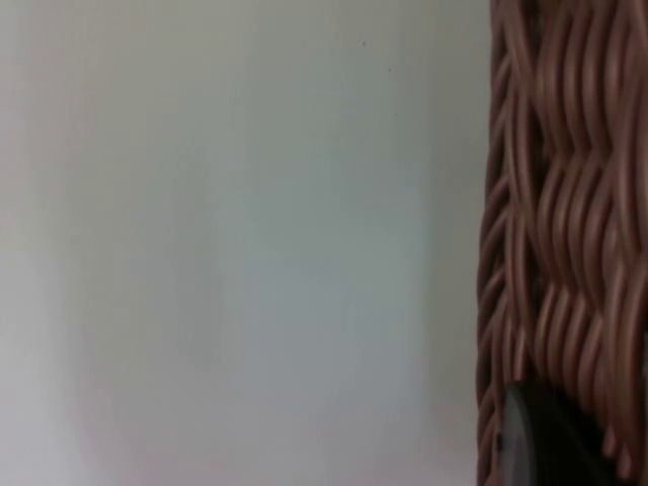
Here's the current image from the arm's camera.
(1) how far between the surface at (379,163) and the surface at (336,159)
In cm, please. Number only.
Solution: 2.1
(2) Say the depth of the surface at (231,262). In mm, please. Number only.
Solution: 254
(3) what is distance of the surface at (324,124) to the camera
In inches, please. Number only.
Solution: 10.3
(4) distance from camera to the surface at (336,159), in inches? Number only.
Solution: 10.5
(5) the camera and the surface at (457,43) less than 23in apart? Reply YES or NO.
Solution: YES.
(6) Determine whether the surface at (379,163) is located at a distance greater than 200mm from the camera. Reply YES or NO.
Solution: YES.
